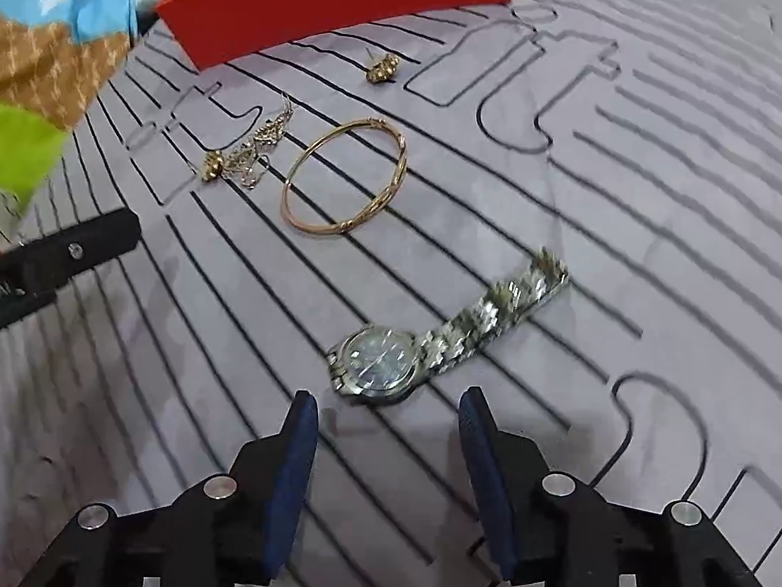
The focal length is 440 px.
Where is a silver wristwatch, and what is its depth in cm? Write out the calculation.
Location: (380, 364)
Edges: (338, 392), (553, 254)
Size in the image = √((553 − 338)² + (392 − 254)²) = 255 px
Real size ≈ 8.4 cm
Distance from the camera = focal length × real size ÷ size in the image = 440 × 8.4 ÷ 255 = 14.5 cm
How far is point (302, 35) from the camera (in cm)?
24.8
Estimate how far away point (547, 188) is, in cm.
15.2
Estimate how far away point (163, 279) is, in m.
0.190
